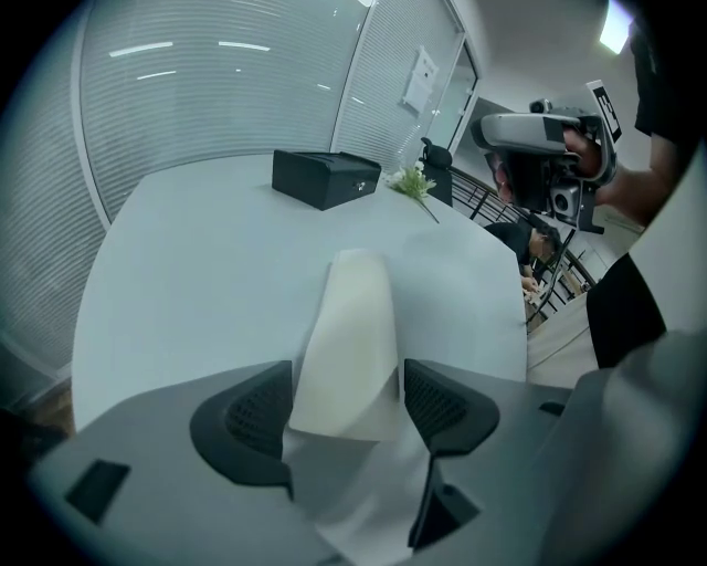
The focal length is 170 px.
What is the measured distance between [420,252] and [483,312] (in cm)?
14.1

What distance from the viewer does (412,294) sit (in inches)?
7.91

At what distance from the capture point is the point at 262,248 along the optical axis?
0.191 m

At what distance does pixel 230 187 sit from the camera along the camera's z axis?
29.1cm

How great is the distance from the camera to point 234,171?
366 millimetres

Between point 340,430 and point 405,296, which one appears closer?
point 340,430

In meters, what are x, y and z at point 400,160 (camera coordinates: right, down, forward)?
(0.448, -1.142, 1.352)

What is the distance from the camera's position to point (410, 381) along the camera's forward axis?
83 mm

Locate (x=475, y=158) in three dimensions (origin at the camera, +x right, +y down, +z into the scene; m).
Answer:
(2.055, -2.068, 2.058)

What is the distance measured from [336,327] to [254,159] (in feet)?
2.367

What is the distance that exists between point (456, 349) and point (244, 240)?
0.285 meters

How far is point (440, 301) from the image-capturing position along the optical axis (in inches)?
8.09

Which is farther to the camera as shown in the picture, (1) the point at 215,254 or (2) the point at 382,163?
(2) the point at 382,163

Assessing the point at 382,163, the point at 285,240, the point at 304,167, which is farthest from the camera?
the point at 382,163

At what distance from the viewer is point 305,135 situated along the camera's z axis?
0.678 meters

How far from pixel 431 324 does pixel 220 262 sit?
247 millimetres

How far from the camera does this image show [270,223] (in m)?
0.228
